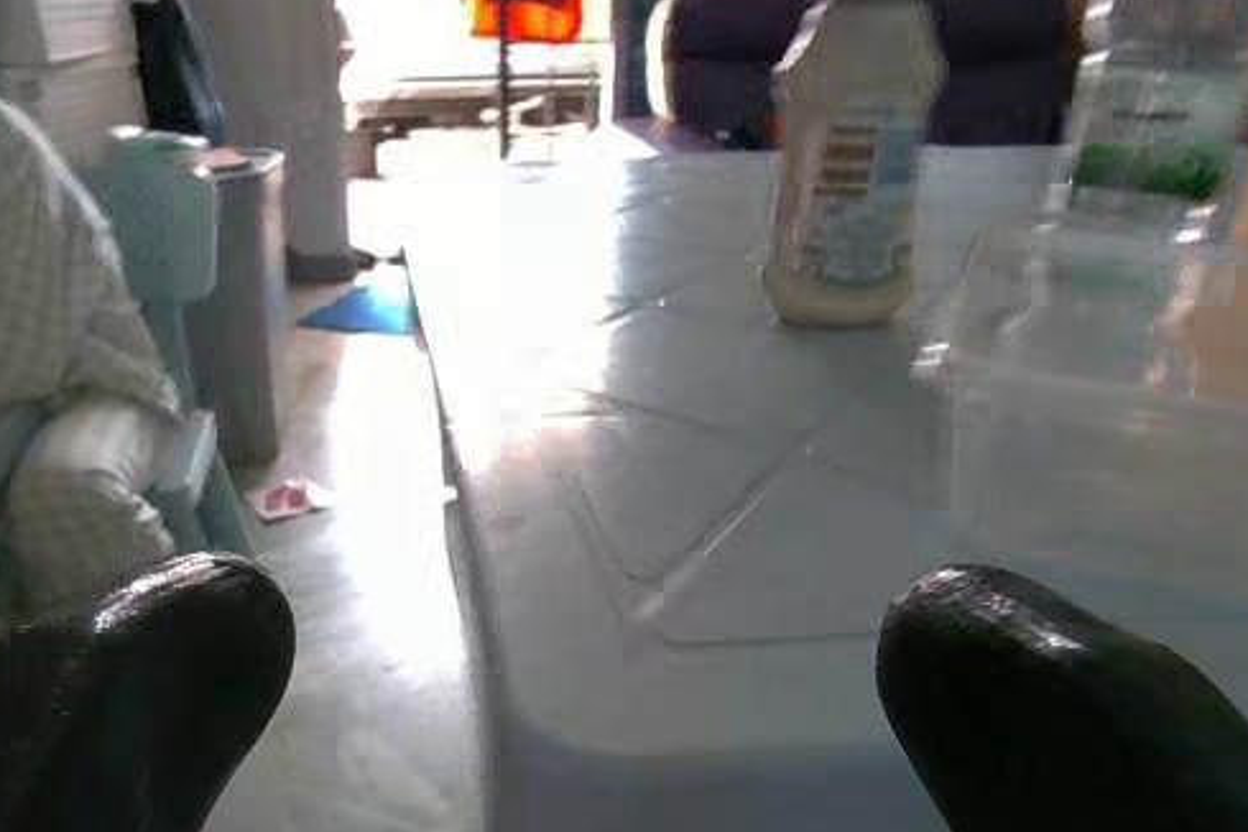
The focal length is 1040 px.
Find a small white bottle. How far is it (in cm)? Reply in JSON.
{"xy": [861, 72], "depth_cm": 37.6}
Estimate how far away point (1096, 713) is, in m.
0.072
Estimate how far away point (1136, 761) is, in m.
0.068
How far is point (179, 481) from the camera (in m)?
1.238
